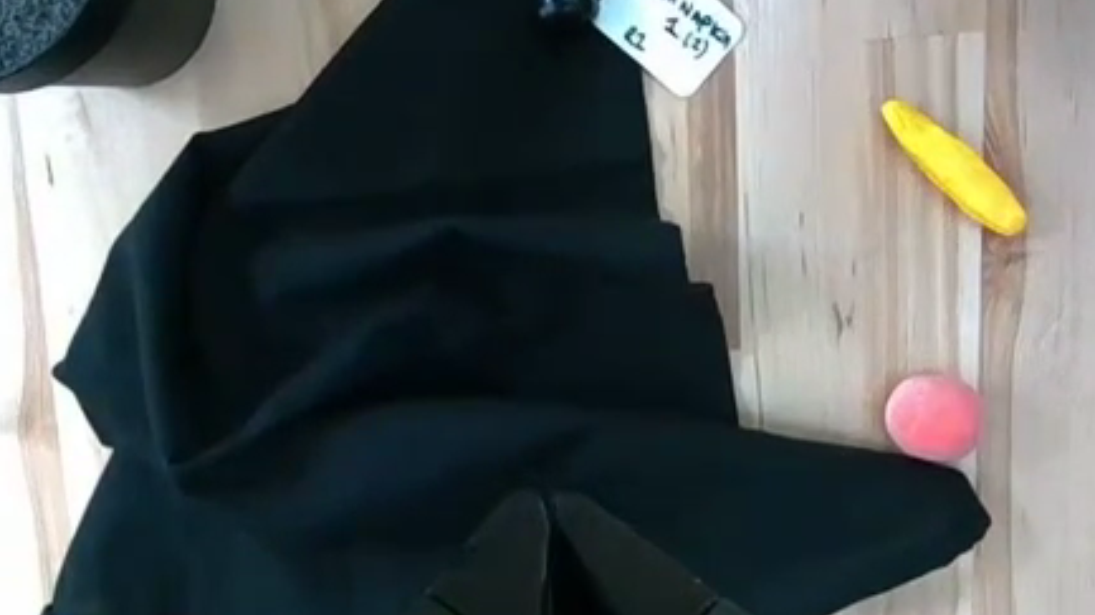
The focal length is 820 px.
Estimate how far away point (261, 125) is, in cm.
33.7
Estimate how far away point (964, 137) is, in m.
0.302
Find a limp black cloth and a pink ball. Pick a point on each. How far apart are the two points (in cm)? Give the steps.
Limp black cloth: at (403, 335), depth ~ 32.2 cm
Pink ball: at (929, 413), depth ~ 30.2 cm
Difference in the image plane ~ 19.9 cm
Depth difference = 32.2 - 30.2 = 2.0 cm
Total distance = sqrt(difference in the image plane**2 + depth difference**2) = sqrt(19.9**2 + 2.0**2) = 20.0 cm
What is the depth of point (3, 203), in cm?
37.6
